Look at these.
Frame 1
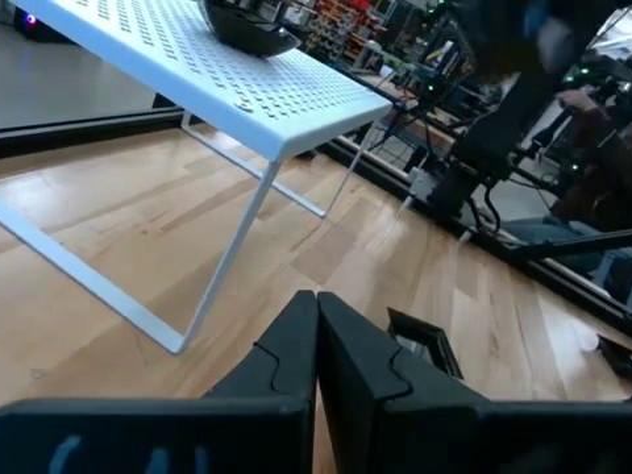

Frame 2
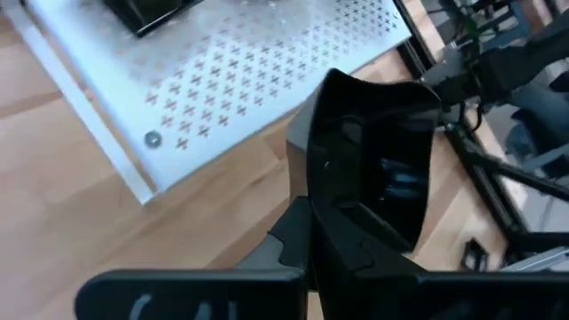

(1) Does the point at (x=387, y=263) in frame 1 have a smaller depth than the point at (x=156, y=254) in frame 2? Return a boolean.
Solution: false
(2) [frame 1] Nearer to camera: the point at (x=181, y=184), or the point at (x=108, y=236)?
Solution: the point at (x=108, y=236)
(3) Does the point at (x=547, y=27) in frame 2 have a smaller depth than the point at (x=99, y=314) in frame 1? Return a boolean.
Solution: false
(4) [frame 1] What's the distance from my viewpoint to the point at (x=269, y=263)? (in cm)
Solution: 38.9 cm
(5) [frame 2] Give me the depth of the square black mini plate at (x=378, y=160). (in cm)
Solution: 15.3 cm
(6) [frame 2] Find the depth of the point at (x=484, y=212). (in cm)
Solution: 60.9 cm
